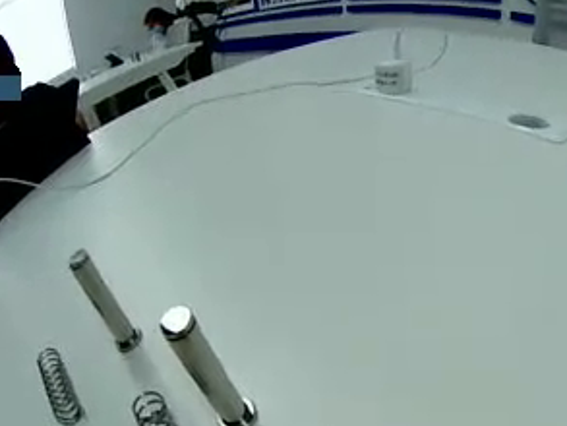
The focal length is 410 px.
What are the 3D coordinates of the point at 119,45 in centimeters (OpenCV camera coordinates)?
(-194.0, -190.7, 403.8)

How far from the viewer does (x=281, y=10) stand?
330.0 cm

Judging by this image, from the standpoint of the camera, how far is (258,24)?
3.647 metres

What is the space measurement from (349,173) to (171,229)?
0.138 metres

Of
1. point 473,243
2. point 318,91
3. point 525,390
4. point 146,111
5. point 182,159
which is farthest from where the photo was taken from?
point 146,111

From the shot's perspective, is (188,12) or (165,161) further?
(188,12)

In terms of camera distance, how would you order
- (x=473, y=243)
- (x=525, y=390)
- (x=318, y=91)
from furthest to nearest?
1. (x=318, y=91)
2. (x=473, y=243)
3. (x=525, y=390)

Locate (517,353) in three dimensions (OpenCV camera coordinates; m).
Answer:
(0.094, 0.056, 0.139)

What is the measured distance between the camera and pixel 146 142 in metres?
0.524

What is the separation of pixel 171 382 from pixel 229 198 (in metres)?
0.163

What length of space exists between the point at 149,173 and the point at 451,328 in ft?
1.143

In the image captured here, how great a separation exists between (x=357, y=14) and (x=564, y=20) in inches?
85.03

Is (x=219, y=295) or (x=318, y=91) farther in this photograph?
(x=318, y=91)

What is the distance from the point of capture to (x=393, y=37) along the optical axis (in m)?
0.900

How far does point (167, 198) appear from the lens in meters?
0.349

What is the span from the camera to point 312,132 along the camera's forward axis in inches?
15.56

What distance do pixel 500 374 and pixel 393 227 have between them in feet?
0.377

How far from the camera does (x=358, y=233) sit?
0.236m

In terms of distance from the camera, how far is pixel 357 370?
6.08 inches

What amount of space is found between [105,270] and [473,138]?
0.312 m

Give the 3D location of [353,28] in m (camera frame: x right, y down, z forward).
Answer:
(0.396, -1.366, 2.760)

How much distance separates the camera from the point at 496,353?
0.465 feet

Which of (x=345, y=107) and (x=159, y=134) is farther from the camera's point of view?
(x=159, y=134)
